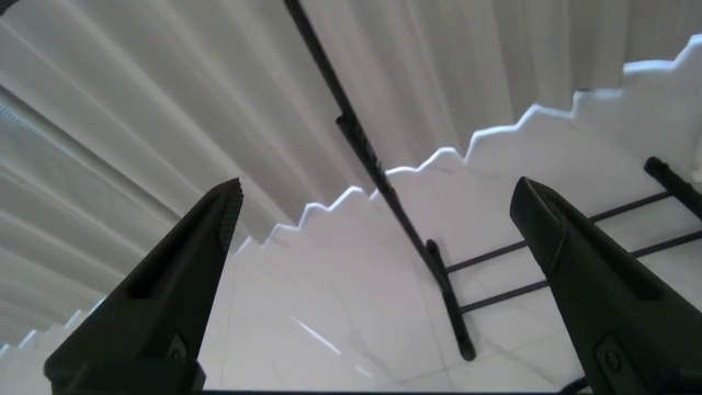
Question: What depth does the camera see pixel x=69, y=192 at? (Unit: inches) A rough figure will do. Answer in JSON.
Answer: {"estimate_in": 52}

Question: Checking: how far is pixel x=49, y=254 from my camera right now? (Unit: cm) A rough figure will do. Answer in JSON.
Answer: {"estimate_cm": 154}

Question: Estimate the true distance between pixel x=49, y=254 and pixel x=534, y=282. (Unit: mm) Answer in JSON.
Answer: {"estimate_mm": 1916}

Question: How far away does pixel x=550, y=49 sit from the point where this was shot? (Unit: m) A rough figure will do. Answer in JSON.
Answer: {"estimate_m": 1.18}

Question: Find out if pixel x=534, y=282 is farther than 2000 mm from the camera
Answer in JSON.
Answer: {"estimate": false}

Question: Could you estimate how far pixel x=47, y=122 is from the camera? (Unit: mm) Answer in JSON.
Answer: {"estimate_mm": 1134}

